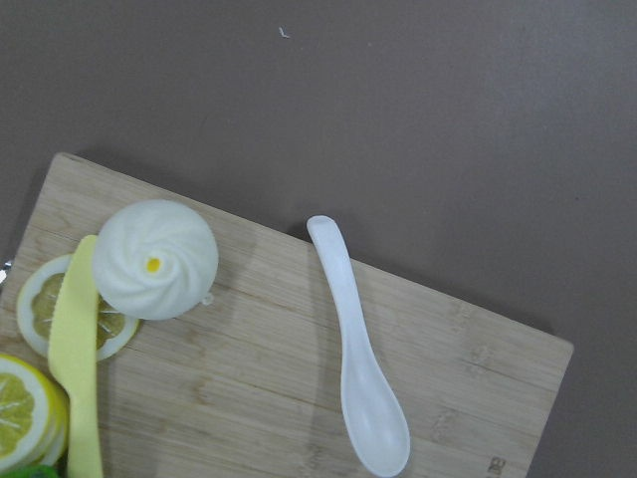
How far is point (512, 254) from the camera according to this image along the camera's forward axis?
29.5 centimetres

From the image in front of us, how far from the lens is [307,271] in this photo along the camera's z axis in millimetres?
253

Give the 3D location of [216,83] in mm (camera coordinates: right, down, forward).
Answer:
(-56, -87, 254)

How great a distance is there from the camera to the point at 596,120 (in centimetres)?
30.2

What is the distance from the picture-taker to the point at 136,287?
0.658 feet

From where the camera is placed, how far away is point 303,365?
0.838 ft

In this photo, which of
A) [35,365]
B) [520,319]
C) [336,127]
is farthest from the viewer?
[520,319]

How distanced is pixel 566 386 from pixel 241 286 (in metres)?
0.228

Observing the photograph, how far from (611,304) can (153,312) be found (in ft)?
0.969

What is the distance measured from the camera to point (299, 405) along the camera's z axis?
0.840ft

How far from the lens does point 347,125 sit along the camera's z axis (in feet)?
0.884

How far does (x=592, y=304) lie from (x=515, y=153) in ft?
0.386

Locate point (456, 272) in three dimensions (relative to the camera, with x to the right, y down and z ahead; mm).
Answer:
(85, 19, 287)

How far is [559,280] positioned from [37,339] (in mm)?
307

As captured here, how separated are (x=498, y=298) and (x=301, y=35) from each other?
0.654 ft

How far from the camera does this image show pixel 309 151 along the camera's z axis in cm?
26.6

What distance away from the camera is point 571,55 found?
0.296m

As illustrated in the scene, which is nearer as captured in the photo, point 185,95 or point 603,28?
point 185,95

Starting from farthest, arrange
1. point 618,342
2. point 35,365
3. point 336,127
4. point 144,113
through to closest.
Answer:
point 618,342
point 336,127
point 144,113
point 35,365

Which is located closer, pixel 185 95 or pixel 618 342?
pixel 185 95

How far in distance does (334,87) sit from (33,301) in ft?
0.635

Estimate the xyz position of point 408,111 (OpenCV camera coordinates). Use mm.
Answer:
(53, -78, 276)
